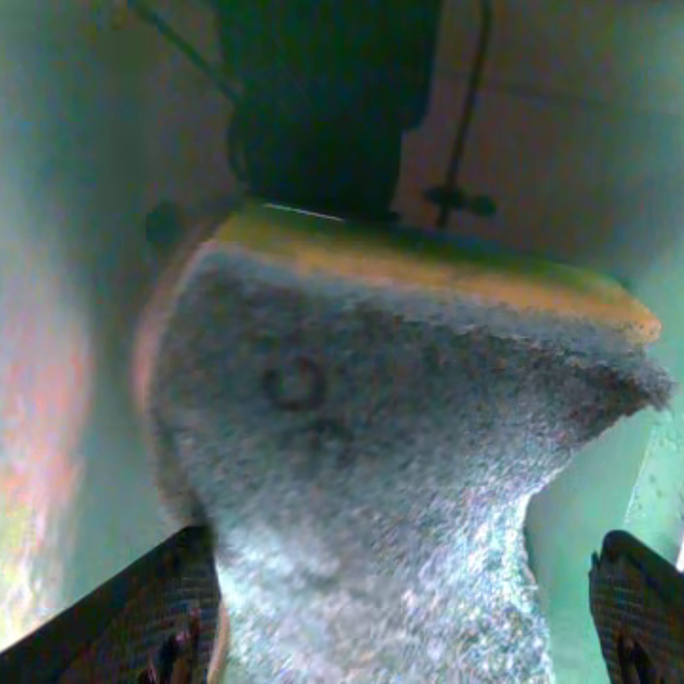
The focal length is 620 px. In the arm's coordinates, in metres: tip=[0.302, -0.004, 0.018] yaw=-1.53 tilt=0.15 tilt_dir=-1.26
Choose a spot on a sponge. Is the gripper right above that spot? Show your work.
Sponge: pixel (384, 418)
Going straight down, the gripper lands at: (399, 561)
Error right in the image ≈ -0.003 m
Error up in the image ≈ 0.029 m
Image right, in the arm's axes = (cos(yaw), sin(yaw)) = (cos(-1.53), sin(-1.53)) = (0.041, -0.999)
Image up, in the arm's axes = (-sin(yaw), cos(yaw)) = (0.999, 0.041)
Move = error right × image right + error up × image up = -0.003 × (0.041, -0.999) + 0.029 × (0.999, 0.041) = (0.029, 0.004) m
Target = tip + move = (0.302, -0.004) + (0.029, 0.004) = (0.331, 0.000) m
Distance to move = √(0.029² + 0.004²) = 0.029 m
Lined up (within 0.02 m)? 0.029 ≥ 0.02, so no
